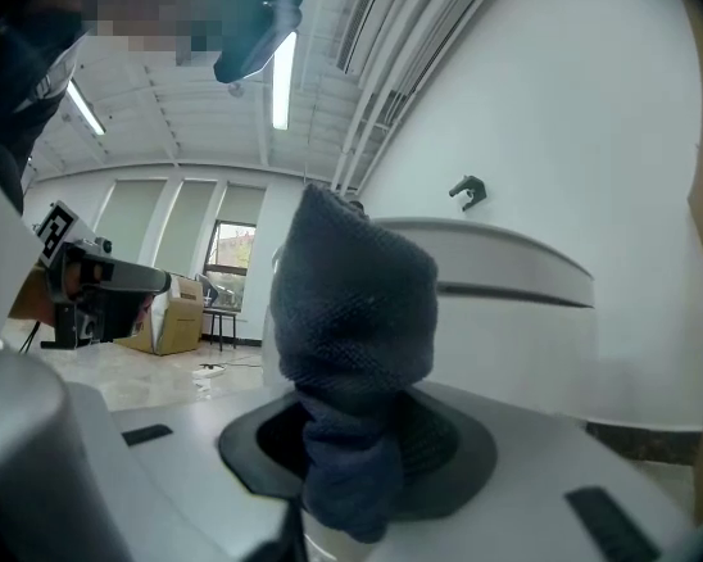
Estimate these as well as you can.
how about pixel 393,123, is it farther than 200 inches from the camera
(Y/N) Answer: N
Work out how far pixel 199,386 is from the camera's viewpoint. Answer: 78.4 centimetres
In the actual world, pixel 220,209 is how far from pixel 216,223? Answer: 24.2 centimetres
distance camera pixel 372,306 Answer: 5.7 centimetres
